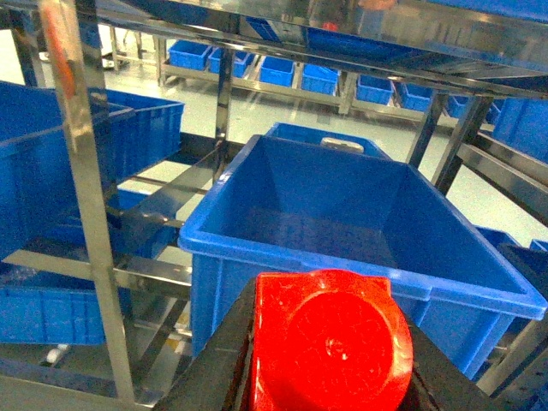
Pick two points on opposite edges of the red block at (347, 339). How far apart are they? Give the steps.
True size ≈ 3.1 cm
Opposite edges: (253, 339), (411, 339)
Size in pixels = 411 − 253 = 158 px
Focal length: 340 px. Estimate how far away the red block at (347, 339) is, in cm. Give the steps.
Depth = focal length × true size ÷ size in pixels = 340 × 3.1 ÷ 158 = 6.7 cm
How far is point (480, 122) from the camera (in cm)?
100.1
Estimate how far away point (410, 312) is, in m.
0.33
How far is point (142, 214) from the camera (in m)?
0.63
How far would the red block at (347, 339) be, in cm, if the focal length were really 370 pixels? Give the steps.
Depth = focal length × true size ÷ size in pixels = 370 × 3.1 ÷ 158 = 7.3 cm
